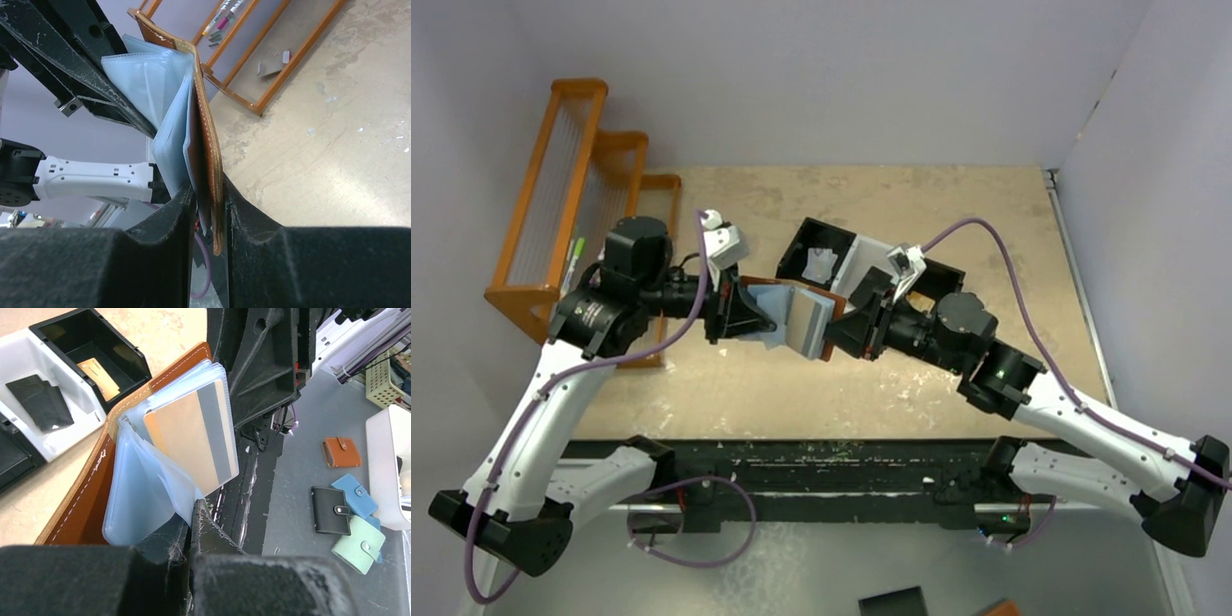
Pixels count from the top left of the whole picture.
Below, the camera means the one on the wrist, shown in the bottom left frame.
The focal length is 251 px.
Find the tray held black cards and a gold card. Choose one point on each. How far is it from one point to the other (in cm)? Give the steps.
Tray held black cards: at (39, 405), depth ≈ 43.3 cm
Gold card: at (99, 375), depth ≈ 49.4 cm
Difference in the image plane ≈ 10.8 cm
Depth difference = 49.4 - 43.3 = 6.1 cm
Total distance = √(difference in the image plane² + depth difference²) = √(10.8² + 6.1²) = 12.4 cm
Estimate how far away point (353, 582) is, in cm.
53.4
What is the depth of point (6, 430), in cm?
35.0
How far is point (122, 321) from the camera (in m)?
0.570
